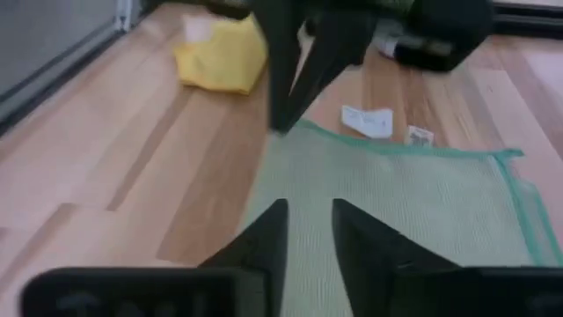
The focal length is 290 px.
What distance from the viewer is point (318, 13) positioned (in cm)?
17.3

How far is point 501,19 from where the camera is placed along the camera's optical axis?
411 mm

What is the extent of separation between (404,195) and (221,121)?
0.570 feet

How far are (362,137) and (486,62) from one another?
23.4 centimetres

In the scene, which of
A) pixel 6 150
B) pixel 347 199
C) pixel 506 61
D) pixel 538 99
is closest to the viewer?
pixel 347 199

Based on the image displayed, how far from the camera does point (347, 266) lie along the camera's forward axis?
3.42 inches

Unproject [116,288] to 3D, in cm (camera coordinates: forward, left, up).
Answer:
(3.5, 2.0, -1.6)

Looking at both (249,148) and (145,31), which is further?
(145,31)

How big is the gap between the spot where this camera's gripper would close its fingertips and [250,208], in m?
0.110

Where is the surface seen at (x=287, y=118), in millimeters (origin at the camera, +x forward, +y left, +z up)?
(179, -3, 26)

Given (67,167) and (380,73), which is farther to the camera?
(380,73)

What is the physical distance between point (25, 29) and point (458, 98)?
1.617 feet

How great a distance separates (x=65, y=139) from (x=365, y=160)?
0.871 feet

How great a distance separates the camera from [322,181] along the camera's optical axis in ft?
0.754

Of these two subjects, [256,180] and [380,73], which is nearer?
[256,180]

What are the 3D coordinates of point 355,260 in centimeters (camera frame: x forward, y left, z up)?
(8.0, -2.1, -2.8)

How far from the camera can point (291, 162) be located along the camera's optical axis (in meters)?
0.243

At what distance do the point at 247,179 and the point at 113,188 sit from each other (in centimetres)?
10.3

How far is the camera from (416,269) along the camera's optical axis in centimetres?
5.7

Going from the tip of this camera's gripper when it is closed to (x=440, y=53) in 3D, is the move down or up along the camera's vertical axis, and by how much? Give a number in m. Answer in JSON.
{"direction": "up", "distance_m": 0.082}

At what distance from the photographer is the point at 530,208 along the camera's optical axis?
218 millimetres

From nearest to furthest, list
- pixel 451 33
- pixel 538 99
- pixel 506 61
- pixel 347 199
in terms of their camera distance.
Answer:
pixel 451 33 < pixel 347 199 < pixel 538 99 < pixel 506 61

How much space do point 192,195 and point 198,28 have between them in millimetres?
286

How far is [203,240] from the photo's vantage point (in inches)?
7.63

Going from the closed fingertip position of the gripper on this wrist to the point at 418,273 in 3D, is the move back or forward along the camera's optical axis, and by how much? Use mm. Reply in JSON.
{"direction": "back", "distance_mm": 54}

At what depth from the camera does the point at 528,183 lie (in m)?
0.235

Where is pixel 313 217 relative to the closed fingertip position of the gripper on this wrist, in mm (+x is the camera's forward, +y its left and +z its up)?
(99, -12, -23)
